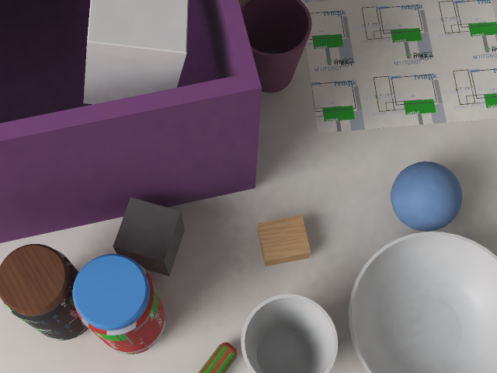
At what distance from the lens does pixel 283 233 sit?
2.415 ft

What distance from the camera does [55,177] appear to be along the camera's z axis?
0.63 meters

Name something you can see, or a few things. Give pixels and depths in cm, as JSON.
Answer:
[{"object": "jar", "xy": [119, 303], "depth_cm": 59.4}, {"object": "cup", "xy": [276, 36], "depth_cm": 79.9}]

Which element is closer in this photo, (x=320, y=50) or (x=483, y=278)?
(x=483, y=278)

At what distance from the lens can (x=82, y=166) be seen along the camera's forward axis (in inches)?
24.64

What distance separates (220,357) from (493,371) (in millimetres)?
244

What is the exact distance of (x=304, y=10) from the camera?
28.96 inches

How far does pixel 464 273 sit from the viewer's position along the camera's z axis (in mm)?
728

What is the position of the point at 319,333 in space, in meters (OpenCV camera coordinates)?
(0.062, 0.129, 0.677)

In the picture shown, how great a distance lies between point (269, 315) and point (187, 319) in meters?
0.09

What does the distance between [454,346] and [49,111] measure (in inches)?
18.21

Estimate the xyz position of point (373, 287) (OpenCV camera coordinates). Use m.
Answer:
(0.117, 0.094, 0.721)

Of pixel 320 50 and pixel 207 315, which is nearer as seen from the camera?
pixel 207 315

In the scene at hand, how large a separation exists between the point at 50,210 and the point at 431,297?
36.4cm

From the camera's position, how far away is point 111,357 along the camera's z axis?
716 millimetres

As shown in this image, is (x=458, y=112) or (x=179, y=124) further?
(x=458, y=112)

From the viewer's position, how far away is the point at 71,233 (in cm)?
75.6

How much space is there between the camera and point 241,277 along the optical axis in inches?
29.28
